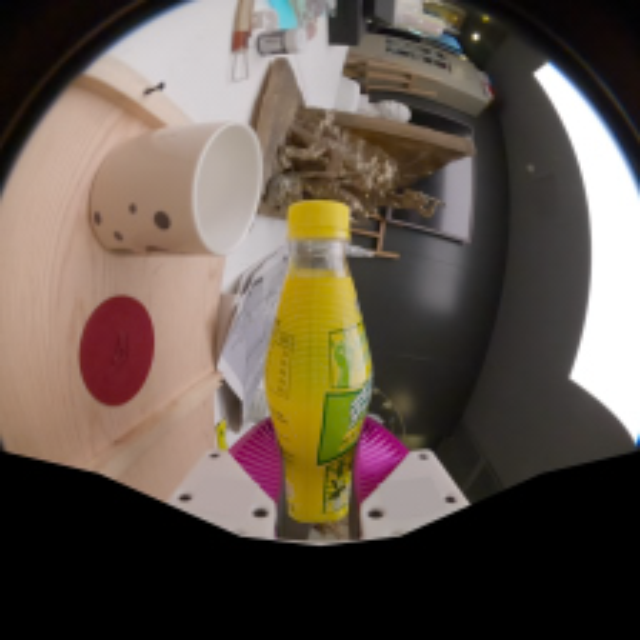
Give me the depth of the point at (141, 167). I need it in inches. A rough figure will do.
The depth is 3 in.

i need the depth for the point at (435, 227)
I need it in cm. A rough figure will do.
The point at (435, 227) sits about 212 cm away.

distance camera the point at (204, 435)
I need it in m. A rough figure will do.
The camera is 0.33 m from the point at (204, 435).

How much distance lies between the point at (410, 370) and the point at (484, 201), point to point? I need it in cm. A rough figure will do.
Straight line: 206 cm.

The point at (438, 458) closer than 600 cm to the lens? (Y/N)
Y.

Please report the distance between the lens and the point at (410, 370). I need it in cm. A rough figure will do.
It's about 252 cm away.

